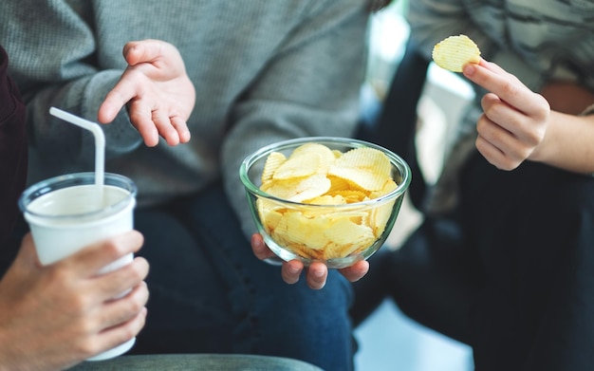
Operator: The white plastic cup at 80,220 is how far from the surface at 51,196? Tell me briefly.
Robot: Estimated: 2.3 in.
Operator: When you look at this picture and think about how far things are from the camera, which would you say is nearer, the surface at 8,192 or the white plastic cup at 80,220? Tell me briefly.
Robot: Closer: the white plastic cup at 80,220
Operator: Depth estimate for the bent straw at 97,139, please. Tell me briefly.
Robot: That's 32.2 in.
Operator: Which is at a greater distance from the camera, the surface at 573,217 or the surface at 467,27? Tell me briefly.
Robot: Looks like the surface at 467,27.
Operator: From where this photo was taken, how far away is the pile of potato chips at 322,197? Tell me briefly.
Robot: 35.6 in.
